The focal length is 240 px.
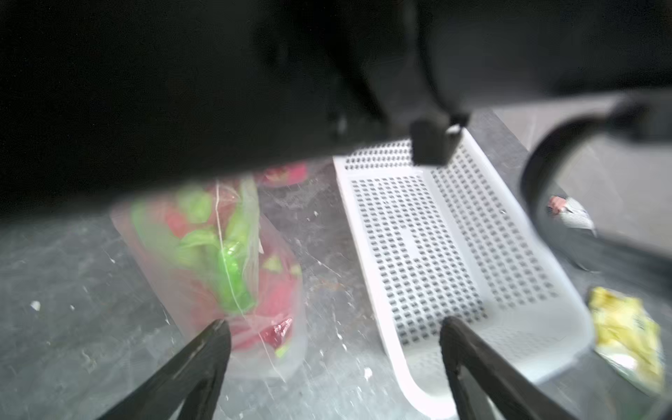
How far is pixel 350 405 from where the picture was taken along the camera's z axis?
27.2cm

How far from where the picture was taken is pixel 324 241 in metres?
0.368

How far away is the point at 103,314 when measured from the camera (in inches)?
10.31

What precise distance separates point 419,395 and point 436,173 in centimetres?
36.6

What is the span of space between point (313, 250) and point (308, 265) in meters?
0.023

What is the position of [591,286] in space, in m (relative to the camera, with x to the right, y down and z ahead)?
(0.497, 0.156, 0.455)

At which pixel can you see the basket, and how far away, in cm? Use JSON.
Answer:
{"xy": [418, 242], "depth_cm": 40.7}

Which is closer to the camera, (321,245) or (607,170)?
(321,245)

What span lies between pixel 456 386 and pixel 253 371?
25.6 centimetres

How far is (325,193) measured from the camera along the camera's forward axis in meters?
0.414

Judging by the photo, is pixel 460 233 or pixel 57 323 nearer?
pixel 57 323

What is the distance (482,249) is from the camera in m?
0.394

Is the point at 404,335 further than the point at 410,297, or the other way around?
the point at 410,297

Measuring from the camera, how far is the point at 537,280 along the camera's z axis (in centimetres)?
32.9

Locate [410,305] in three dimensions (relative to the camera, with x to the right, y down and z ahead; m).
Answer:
(0.111, 0.145, 0.347)

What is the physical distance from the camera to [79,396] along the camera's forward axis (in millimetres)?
228

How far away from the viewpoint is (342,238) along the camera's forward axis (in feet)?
1.237

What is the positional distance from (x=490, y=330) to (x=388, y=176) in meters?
0.282
